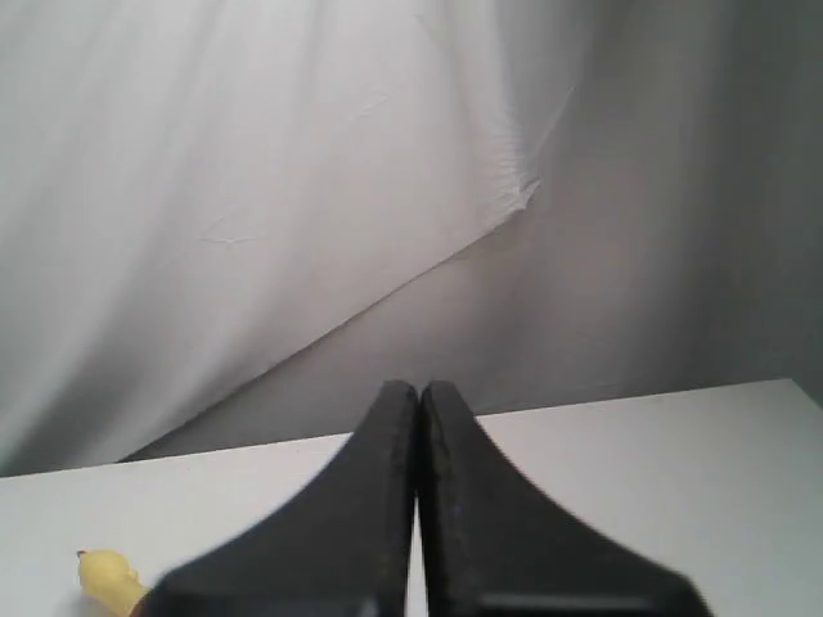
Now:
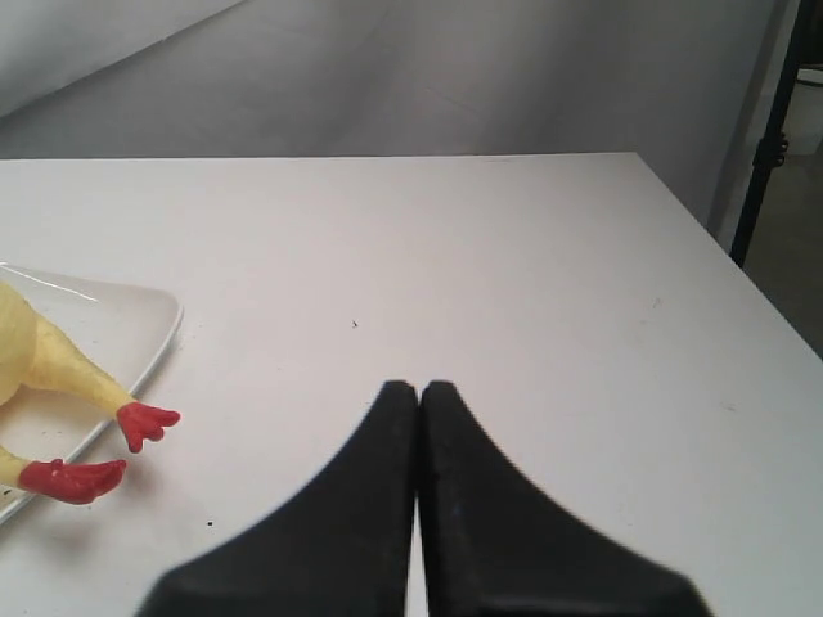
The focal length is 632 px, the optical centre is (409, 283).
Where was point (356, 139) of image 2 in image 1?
[508, 383]
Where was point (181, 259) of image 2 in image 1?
hidden
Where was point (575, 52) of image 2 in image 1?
[706, 285]
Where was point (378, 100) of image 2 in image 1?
[524, 348]
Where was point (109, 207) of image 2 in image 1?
hidden
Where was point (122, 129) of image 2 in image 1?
[309, 397]
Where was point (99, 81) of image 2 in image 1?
[292, 361]
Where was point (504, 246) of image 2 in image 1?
[673, 508]
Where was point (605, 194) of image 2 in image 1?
[767, 438]
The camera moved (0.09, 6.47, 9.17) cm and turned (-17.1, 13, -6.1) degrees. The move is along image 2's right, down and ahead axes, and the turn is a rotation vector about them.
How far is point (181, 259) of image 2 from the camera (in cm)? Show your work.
Same point in image 1: hidden, so can't triangulate
Estimated depth ≈ 50.1 cm
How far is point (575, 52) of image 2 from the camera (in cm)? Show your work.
Same point in image 1: (706, 285)
Lens distortion: small
Without the rotation = (706, 285) rotated by (17.1, -13, 6.1) degrees = (560, 121)
Parallax in y = 121 − 52 = 69 px
Pixels from centre = 121 − 283 = -162 px
Depth = (focal length × move down − pixels from centre × move ahead) ÷ parallax = (632 × 6.47 − (-162) × 9.17) ÷ 69 = (4089.04 − (-1485.54)) ÷ 69 = 5574.58 ÷ 69 = 80.8 cm
